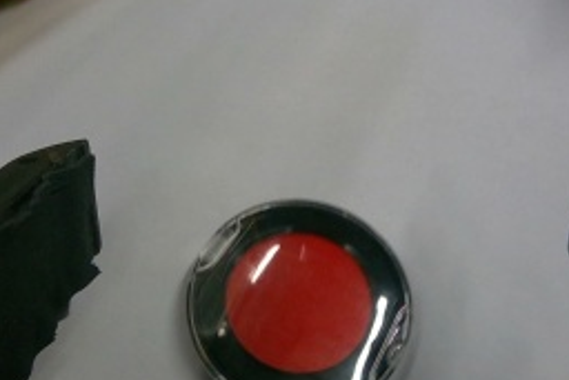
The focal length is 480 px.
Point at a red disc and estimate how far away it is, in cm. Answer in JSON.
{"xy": [296, 283], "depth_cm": 13.5}
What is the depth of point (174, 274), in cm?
14.4
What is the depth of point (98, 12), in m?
0.226
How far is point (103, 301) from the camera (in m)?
0.137
